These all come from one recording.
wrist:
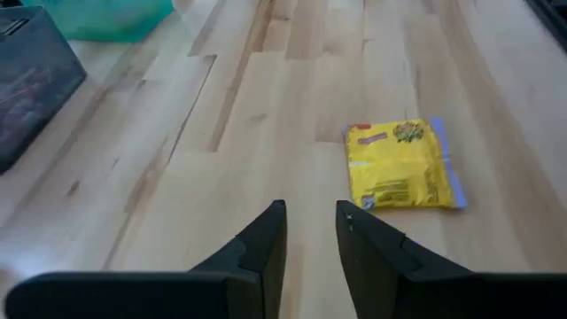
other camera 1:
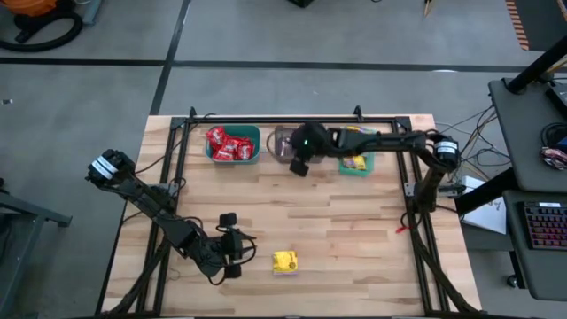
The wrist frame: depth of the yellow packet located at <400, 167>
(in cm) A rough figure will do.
20 cm from the camera.
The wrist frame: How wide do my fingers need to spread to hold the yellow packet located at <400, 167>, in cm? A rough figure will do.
Best guess: 7 cm.
